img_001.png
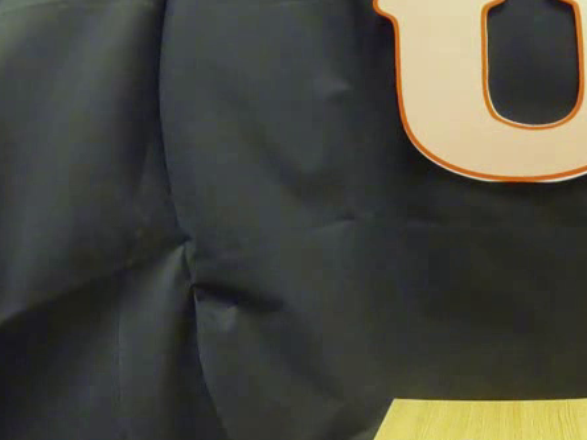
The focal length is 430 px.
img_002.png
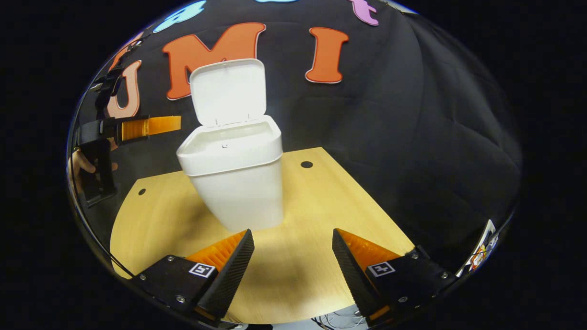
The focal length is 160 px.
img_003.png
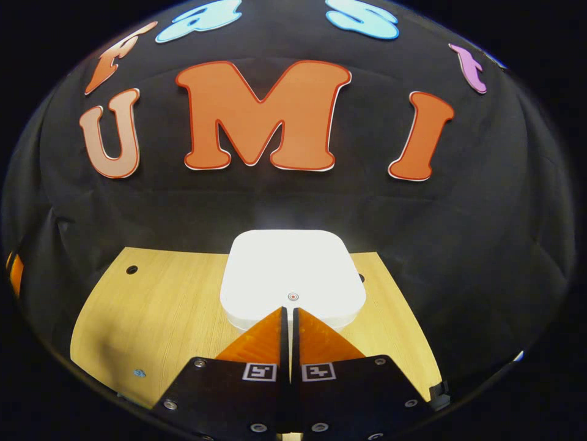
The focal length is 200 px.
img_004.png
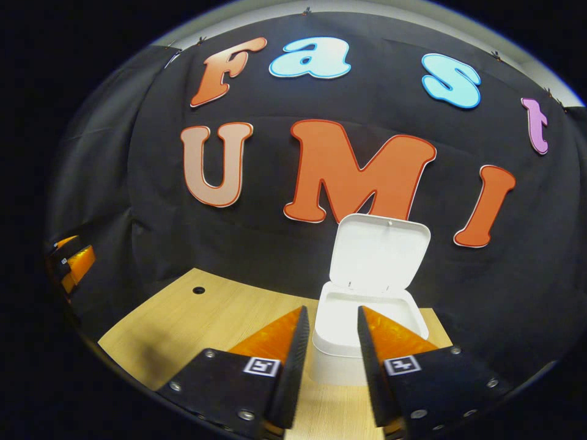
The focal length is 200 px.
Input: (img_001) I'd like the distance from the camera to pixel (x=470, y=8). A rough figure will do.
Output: 43 cm.
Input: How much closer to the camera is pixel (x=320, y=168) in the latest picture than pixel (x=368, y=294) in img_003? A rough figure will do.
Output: 9 cm.
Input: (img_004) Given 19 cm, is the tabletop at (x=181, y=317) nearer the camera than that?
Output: No.
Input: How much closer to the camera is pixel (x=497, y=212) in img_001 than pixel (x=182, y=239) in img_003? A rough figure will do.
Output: 12 cm.
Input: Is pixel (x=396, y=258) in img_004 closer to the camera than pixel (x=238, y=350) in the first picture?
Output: Yes.
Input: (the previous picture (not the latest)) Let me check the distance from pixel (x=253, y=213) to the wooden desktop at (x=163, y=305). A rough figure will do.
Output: 42 cm.
